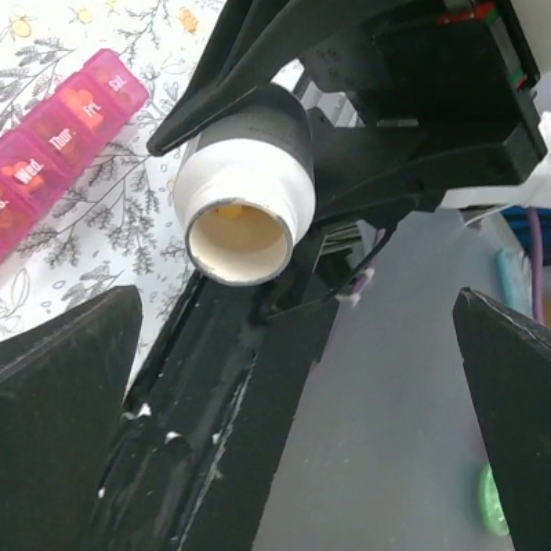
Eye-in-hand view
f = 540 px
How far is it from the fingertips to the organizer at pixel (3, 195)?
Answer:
18.6 centimeters, roughly.
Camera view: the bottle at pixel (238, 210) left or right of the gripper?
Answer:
I'm going with left.
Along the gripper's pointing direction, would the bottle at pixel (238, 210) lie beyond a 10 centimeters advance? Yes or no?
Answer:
No.
